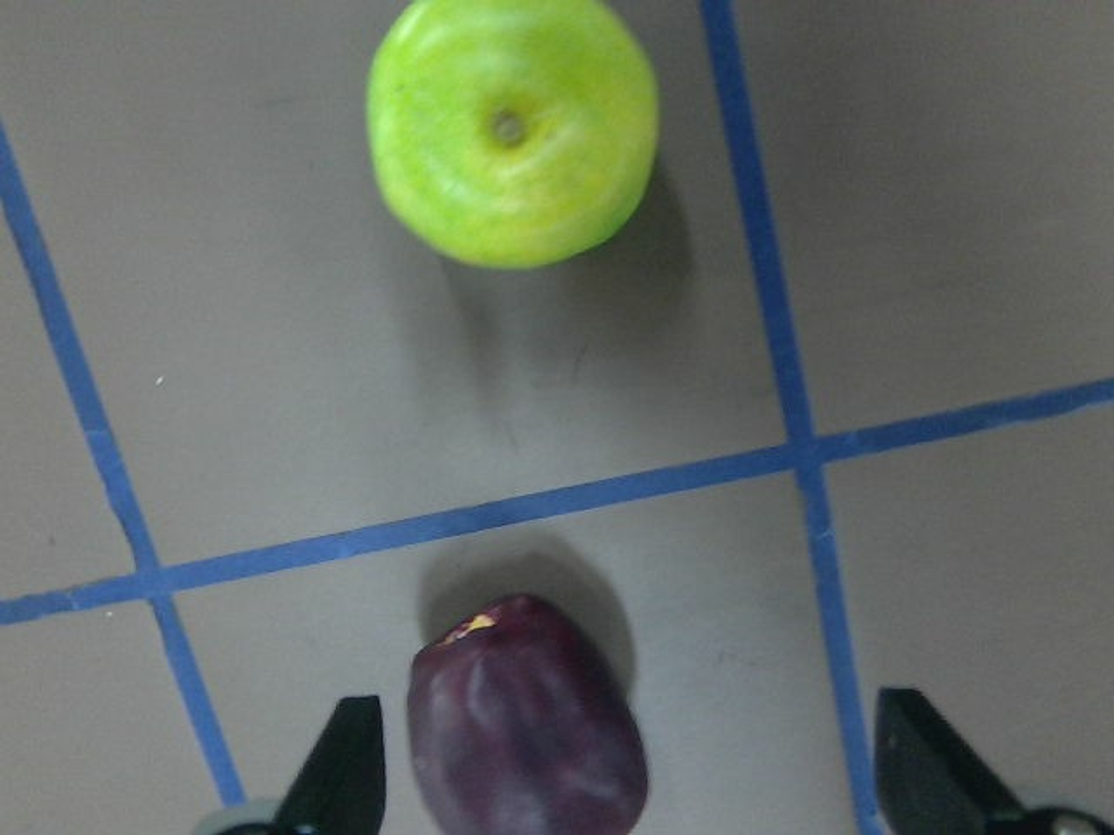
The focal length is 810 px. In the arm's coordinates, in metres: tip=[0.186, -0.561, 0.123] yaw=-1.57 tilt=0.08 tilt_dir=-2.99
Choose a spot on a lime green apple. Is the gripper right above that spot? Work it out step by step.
Lime green apple: pixel (512, 108)
Spot straight below the gripper: (594, 511)
Gap right in the picture ~ -0.022 m
Gap up in the picture ~ 0.125 m
Picture right, in the arm's axes = (cos(yaw), sin(yaw)) = (cos(-1.57), sin(-1.57)) = (0.001, -1.000)
Picture up, in the arm's axes = (-sin(yaw), cos(yaw)) = (1.000, 0.001)
Move = gap right * picture right + gap up * picture up = -0.022 * (0.001, -1.000) + 0.125 * (1.000, 0.001) = (0.125, 0.022) m
Goal = tip + move = (0.186, -0.561) + (0.125, 0.022) = (0.311, -0.539) m
Length of the move = sqrt(0.125**2 + 0.022**2) = 0.127 m
Lined up (within 0.02 m)? 0.127 >= 0.02, so no
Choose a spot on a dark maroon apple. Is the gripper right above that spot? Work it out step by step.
Dark maroon apple: pixel (524, 731)
Spot straight below the gripper: (594, 511)
Gap right in the picture ~ -0.025 m
Gap up in the picture ~ -0.051 m
Picture right, in the arm's axes = (cos(yaw), sin(yaw)) = (cos(-1.57), sin(-1.57)) = (0.001, -1.000)
Picture up, in the arm's axes = (-sin(yaw), cos(yaw)) = (1.000, 0.001)
Move = gap right * picture right + gap up * picture up = -0.025 * (0.001, -1.000) + (-0.051) * (1.000, 0.001) = (-0.051, 0.025) m
Goal = tip + move = (0.186, -0.561) + (-0.051, 0.025) = (0.135, -0.536) m
Length of the move = sqrt((-0.051)**2 + 0.025**2) = 0.057 m
Lined up (within 0.02 m)? 0.057 >= 0.02, so no
